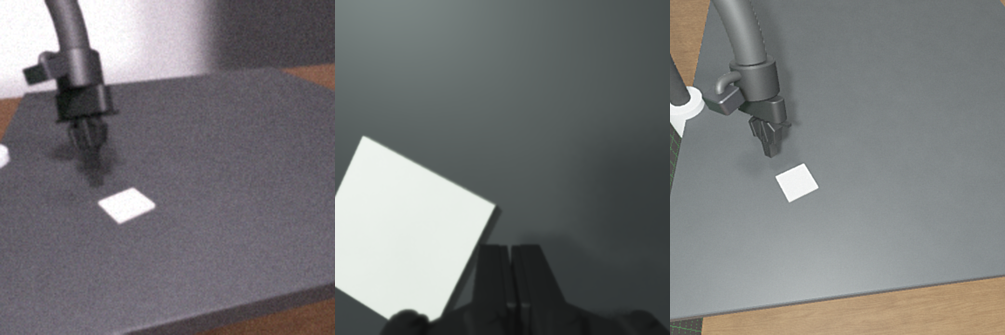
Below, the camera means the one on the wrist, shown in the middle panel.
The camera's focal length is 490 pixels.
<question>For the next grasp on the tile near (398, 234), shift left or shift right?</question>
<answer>Left.</answer>
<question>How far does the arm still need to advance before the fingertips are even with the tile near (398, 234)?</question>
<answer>0.06 m.</answer>
